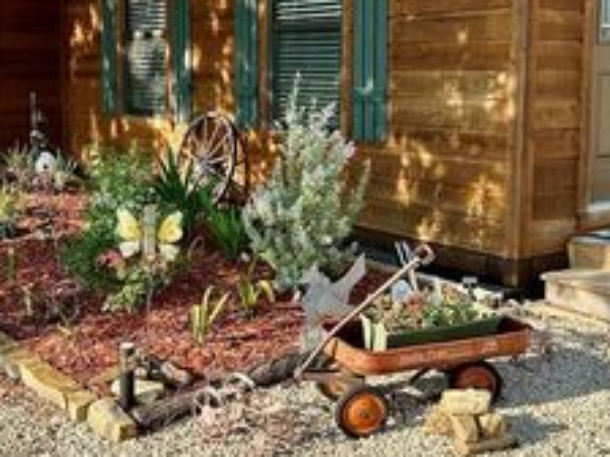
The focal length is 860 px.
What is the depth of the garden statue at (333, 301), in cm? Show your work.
Opposite edges: (363, 254), (304, 348)
Physical size ≈ 44.4 cm
Apparent size = sqrt((363 - 304)^2 + (348 - 254)^2) = 111 px
Distance from the camera = focal length * physical size / apparent size = 860 * 44.4 / 111 = 344.0 cm
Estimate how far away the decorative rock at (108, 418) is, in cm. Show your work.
Opposite edges: (92, 401), (132, 438)
Physical size ≈ 20.3 cm
Apparent size = sqrt((132 - 92)^2 + (438 - 401)^2) = 54 px
Distance from the camera = focal length * physical size / apparent size = 860 * 20.3 / 54 = 323.3 cm
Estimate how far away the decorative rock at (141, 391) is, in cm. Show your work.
Opposite edges: (110, 384), (166, 393)
Physical size ≈ 22.2 cm
Apparent size = sqrt((166 - 110)^2 + (393 - 384)^2) = 57 px
Distance from the camera = focal length * physical size / apparent size = 860 * 22.2 / 57 = 334.9 cm
